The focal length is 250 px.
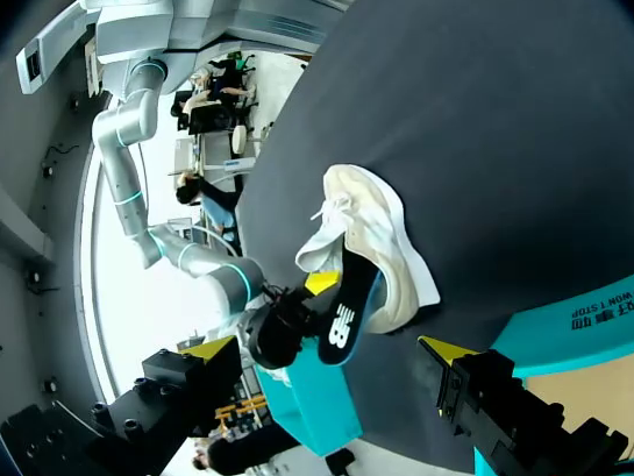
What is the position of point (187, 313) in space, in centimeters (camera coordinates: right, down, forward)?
(-168.0, 95.5, 276.3)

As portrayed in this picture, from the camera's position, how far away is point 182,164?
135.21 inches

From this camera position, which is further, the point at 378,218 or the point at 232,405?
the point at 232,405

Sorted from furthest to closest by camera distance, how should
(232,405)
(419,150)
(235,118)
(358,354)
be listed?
(235,118) → (232,405) → (358,354) → (419,150)

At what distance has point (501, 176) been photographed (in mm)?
219

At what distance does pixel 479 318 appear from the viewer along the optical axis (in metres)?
0.26

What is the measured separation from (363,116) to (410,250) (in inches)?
9.89

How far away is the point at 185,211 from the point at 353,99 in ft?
11.22

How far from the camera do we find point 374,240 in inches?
12.22

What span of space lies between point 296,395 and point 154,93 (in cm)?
83.7

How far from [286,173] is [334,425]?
2.243ft

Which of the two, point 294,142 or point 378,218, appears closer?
point 378,218

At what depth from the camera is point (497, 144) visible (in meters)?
0.22

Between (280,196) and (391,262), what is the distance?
1.641 ft

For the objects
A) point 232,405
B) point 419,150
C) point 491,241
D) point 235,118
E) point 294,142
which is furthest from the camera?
point 235,118

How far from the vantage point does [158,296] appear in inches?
104.33

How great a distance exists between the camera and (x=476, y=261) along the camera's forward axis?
10.23 inches

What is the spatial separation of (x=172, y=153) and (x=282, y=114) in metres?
3.68

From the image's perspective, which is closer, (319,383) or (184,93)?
(319,383)

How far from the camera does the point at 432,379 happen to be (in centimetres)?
7.5

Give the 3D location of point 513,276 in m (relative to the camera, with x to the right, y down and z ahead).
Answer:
(0.227, 0.042, 0.216)

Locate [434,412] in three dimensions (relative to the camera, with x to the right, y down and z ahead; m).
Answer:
(0.200, 0.301, 0.310)

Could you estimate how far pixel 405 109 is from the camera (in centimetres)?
32.3
